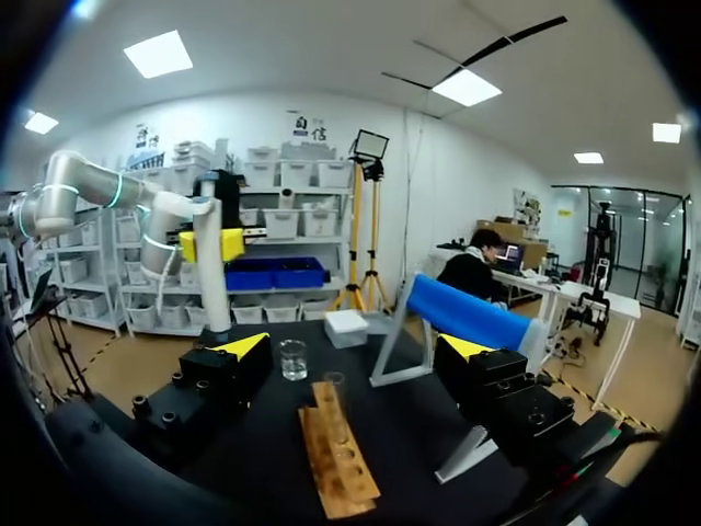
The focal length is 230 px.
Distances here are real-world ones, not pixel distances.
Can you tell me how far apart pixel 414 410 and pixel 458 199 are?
10.286 ft

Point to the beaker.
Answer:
(292, 358)

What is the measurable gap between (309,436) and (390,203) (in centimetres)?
257.5

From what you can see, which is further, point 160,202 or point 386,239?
point 386,239

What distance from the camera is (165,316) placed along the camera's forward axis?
1549mm

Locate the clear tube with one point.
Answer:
(335, 387)

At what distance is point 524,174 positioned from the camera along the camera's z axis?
136.92 inches

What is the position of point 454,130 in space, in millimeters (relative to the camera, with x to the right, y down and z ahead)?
(1444, -1827, 2805)

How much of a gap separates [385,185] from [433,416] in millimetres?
2519

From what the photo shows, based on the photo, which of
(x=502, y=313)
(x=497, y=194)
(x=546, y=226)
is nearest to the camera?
(x=502, y=313)

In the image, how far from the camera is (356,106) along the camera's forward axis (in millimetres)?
2329

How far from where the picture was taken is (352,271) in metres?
1.945

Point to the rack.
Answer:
(337,461)

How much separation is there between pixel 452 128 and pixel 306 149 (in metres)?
2.155

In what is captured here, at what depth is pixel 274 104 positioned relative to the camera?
2.033m

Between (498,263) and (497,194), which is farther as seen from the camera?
(497,194)

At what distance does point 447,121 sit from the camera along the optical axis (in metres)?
2.750

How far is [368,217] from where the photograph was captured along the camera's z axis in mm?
2539

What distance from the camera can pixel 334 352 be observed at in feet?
2.001

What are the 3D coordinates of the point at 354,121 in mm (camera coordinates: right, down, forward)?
(-10, -1558, 2353)
